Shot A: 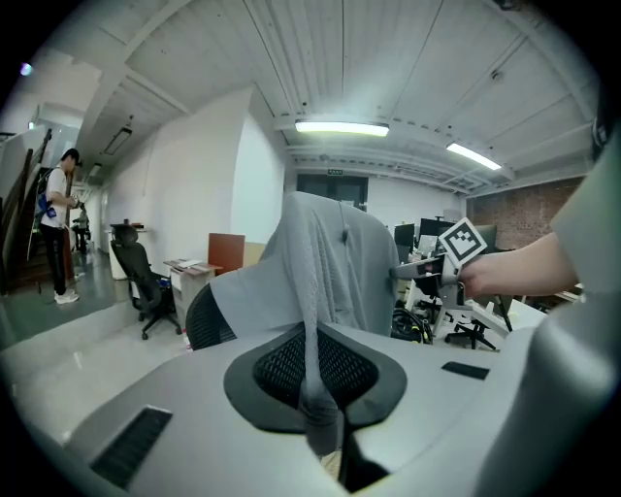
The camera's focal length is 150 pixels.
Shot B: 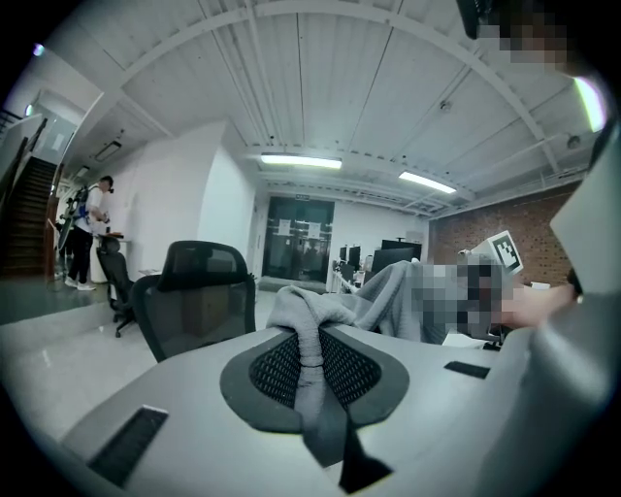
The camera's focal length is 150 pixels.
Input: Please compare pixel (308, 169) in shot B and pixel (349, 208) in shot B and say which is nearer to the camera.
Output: pixel (308, 169) in shot B
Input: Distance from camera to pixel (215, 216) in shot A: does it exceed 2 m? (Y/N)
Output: N
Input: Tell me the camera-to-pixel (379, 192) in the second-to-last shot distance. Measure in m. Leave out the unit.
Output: 3.47
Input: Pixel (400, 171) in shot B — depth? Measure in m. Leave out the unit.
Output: 2.25
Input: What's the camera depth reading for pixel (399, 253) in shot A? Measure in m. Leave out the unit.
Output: 1.75
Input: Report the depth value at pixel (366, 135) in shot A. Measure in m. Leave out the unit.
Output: 2.13
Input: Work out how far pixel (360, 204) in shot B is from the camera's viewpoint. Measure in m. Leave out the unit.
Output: 4.01
